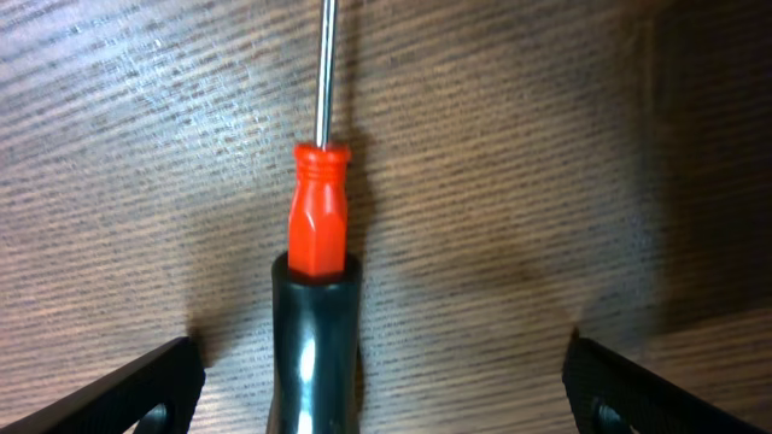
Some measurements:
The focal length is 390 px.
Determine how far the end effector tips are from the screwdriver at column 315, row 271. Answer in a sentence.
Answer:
The gap from the gripper tips to the screwdriver at column 315, row 271 is around 3.4 cm.
